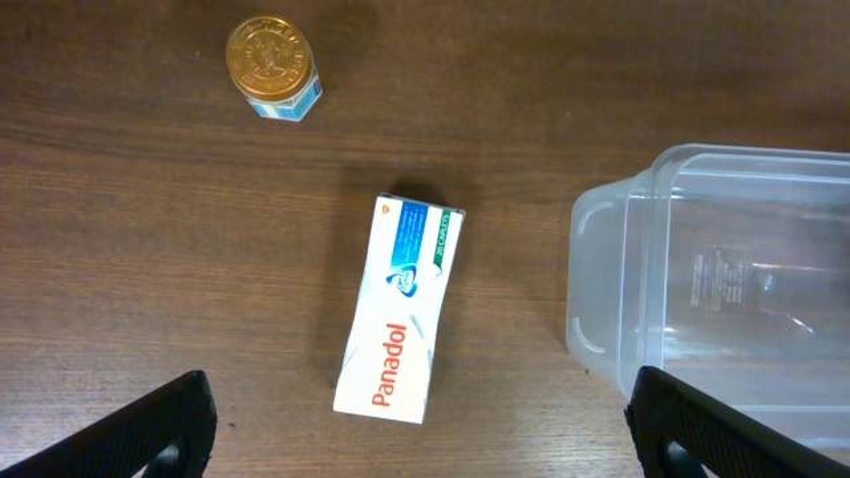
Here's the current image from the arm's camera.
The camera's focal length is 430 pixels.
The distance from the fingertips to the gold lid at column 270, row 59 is 7.1in.
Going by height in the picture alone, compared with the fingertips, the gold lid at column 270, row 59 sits higher.
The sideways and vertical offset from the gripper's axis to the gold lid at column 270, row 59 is 2.9in to the left and 2.4in up.
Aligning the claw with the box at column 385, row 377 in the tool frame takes 0.9in to the left and 3.9in down.
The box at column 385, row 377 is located 5.8in from the end effector's fingertips.
